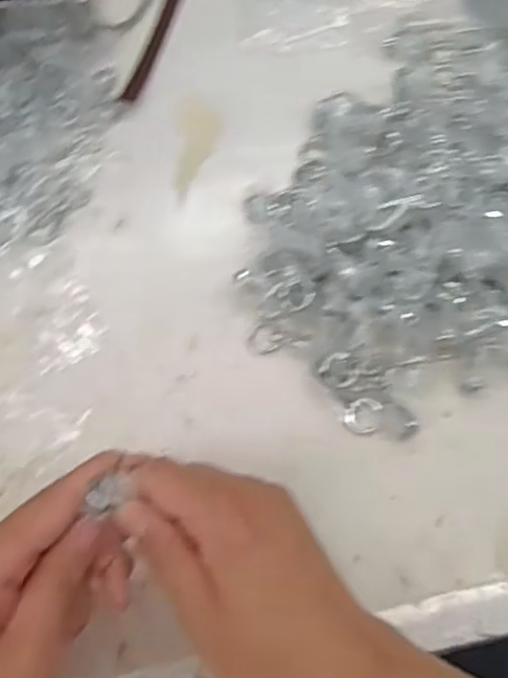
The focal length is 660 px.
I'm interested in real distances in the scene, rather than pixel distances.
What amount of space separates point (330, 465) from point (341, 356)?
2.72 inches

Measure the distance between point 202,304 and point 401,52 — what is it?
0.28m

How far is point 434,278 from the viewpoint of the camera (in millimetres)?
436

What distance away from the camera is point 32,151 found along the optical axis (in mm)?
498

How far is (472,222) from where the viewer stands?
1.358 feet

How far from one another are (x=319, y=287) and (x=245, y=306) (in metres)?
0.06

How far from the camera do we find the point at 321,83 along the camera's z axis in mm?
528

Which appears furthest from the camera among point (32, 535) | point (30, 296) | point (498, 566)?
point (30, 296)

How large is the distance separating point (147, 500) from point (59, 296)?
0.19 m

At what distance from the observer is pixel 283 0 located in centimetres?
55.5

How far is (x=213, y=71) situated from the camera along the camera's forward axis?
0.53 m

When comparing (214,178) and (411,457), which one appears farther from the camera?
(214,178)

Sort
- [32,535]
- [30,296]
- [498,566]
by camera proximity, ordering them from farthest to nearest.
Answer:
[30,296]
[498,566]
[32,535]

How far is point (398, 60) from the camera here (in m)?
0.53

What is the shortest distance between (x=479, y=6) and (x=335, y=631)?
1.672ft

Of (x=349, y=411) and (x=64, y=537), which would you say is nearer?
(x=64, y=537)

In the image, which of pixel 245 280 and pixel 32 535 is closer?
pixel 32 535

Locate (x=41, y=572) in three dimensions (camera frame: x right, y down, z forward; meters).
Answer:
(-0.101, 0.108, 0.334)

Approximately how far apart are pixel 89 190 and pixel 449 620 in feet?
1.23

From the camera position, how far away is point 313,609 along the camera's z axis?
1.031 feet

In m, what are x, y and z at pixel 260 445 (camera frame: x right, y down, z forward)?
(0.004, 0.066, 0.447)

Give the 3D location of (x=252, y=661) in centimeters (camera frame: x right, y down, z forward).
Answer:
(-0.1, 13.0, 29.8)

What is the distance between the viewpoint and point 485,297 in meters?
0.45
